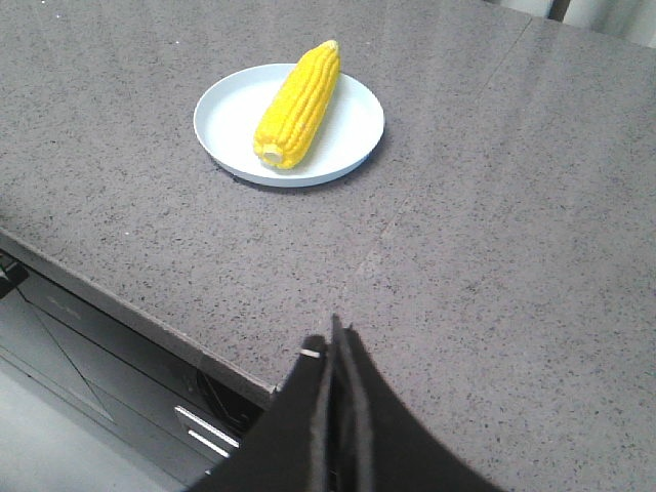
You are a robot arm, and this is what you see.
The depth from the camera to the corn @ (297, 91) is 46.5 cm.
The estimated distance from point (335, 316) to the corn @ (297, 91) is 21.8 cm.
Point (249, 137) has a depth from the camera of 49.3 cm.
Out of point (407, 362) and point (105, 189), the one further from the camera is point (105, 189).
